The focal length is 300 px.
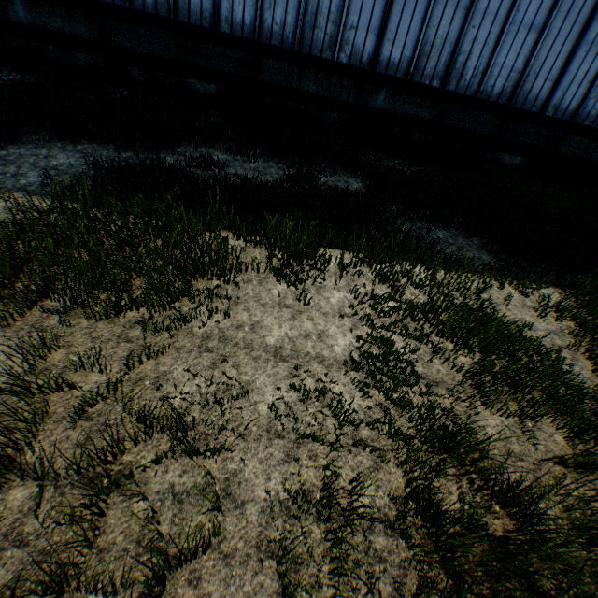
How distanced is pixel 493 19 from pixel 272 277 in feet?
43.4

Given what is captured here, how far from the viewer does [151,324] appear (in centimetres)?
404

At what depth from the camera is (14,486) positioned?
8.53 feet

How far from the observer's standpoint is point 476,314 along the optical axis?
515 centimetres

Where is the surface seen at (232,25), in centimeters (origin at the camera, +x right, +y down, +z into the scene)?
(-234, -958, 1048)

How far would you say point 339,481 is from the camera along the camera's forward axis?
3.13m

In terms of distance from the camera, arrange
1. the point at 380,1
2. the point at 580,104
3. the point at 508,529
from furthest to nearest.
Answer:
1. the point at 580,104
2. the point at 380,1
3. the point at 508,529

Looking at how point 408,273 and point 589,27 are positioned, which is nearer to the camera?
point 408,273

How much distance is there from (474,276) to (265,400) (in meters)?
5.44

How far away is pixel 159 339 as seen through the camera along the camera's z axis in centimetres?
390

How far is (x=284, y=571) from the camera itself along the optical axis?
2.41 m

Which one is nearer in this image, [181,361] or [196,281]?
[181,361]

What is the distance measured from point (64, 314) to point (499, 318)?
261 inches

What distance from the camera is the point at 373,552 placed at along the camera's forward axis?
2762mm

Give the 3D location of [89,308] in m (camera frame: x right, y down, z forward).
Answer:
(-2.82, 0.13, 4.02)

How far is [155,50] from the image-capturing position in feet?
35.9

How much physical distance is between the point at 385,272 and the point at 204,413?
400 cm

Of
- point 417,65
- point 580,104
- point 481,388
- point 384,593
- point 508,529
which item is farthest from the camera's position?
point 580,104

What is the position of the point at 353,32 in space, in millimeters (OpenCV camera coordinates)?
(1951, -9521, 10672)

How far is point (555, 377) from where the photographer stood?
4.82 meters

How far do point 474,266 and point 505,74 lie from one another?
390 inches

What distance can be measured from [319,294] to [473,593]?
3842 mm

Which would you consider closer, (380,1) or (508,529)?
(508,529)
